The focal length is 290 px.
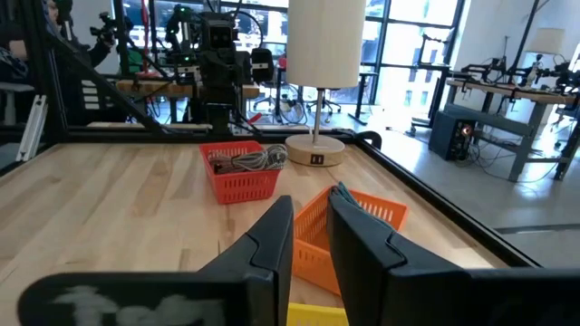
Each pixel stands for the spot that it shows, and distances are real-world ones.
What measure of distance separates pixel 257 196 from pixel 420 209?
0.893ft

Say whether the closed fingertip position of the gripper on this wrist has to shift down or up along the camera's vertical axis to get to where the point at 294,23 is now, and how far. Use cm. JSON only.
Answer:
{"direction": "up", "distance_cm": 28.2}

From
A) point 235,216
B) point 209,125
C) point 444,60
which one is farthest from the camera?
point 444,60

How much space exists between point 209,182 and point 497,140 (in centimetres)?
350.6

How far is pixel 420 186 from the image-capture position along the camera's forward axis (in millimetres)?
545

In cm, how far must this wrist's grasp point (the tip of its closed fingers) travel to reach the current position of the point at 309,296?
23.0

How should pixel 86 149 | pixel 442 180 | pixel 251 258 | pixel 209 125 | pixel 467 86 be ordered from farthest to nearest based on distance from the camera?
1. pixel 467 86
2. pixel 442 180
3. pixel 209 125
4. pixel 86 149
5. pixel 251 258

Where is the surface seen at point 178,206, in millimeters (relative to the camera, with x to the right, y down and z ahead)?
(-167, 67, 450)

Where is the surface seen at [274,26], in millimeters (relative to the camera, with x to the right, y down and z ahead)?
(-185, -1785, 3873)

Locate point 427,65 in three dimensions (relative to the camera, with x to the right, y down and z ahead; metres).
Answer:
(1.858, -1.292, 3.921)

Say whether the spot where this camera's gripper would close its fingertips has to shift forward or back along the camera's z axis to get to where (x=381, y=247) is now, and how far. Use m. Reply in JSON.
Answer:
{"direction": "back", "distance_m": 0.040}

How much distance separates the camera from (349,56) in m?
0.564

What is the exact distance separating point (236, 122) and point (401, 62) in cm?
421.0

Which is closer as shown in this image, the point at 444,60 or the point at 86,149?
the point at 86,149

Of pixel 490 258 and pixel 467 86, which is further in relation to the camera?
pixel 467 86

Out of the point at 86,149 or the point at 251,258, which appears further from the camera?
the point at 86,149

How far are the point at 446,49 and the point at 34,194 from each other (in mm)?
4785

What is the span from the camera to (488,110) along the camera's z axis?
351.5cm

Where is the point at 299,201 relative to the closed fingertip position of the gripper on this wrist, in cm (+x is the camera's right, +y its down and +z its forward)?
(0.8, 4.6, 38.1)

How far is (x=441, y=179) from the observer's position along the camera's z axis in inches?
108.78

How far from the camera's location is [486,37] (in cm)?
381.4

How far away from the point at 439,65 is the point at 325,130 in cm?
370.5

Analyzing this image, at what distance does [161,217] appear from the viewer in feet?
1.373

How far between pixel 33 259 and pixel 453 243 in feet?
1.704

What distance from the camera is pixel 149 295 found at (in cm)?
3.5

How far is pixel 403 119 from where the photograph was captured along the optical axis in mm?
4168

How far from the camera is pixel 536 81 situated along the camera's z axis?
9.573 feet
